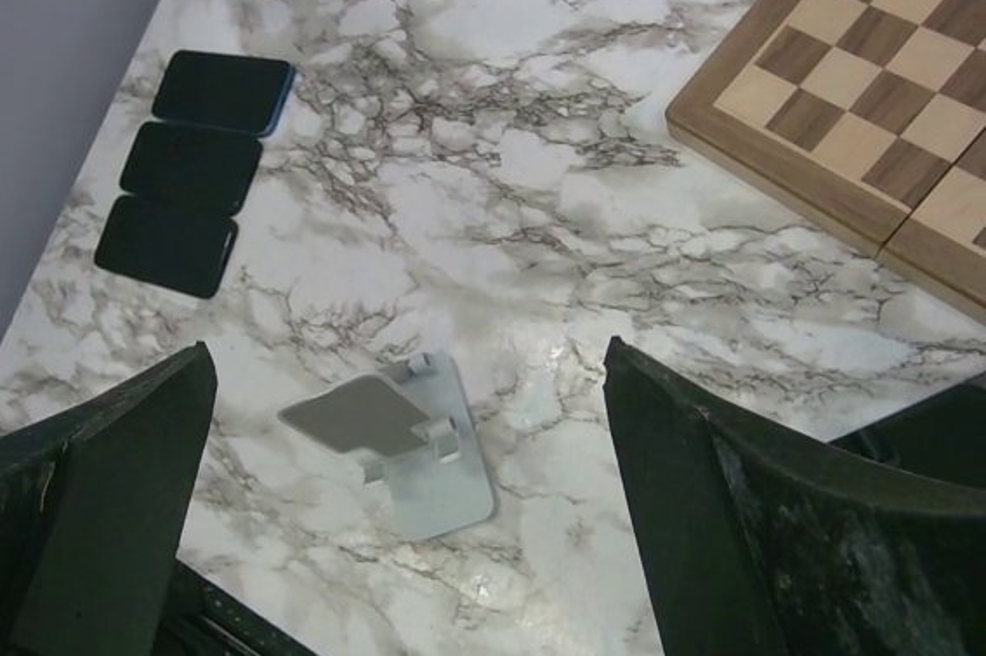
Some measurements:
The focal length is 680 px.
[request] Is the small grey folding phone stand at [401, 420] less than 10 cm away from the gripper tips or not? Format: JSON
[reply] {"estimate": false}
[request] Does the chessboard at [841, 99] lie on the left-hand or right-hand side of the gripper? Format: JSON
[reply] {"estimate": "right"}
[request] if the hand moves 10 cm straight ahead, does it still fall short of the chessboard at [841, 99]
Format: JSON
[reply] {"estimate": true}
